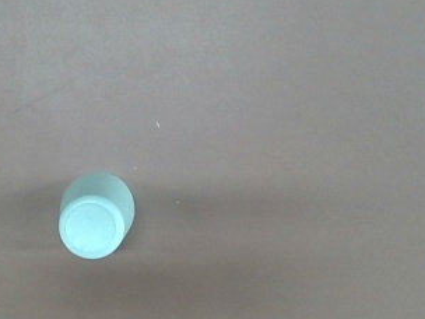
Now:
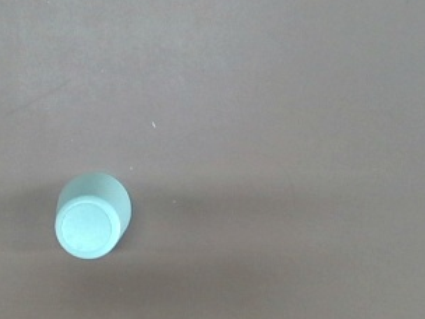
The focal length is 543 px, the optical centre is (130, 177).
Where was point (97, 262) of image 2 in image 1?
[100, 262]
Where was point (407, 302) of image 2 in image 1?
[410, 304]
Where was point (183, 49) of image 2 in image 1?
[188, 49]
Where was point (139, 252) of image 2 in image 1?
[142, 252]
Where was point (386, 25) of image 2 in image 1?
[392, 27]
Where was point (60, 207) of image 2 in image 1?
[64, 207]
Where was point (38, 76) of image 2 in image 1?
[42, 75]
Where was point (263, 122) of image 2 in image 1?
[268, 123]
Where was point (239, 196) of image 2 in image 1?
[243, 197]
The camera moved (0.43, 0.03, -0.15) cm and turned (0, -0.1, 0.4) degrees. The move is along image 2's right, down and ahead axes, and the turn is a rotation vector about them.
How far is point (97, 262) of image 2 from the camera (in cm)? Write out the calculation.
In image 1: (100, 262)
Lens distortion: small
Without the rotation = (100, 262) rotated by (0, 0.1, -0.4) degrees = (102, 262)
Parallax in x = 102 - 97 = 5 px, too small to triangulate
Depth by eye ≈ 55.6 cm
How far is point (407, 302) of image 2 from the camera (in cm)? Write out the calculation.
In image 1: (410, 304)
Lens distortion: small
Without the rotation = (410, 304) rotated by (0, 0.1, -0.4) degrees = (412, 302)
Parallax in x = 412 - 407 = 5 px, too small to triangulate
Depth by eye ≈ 56.0 cm
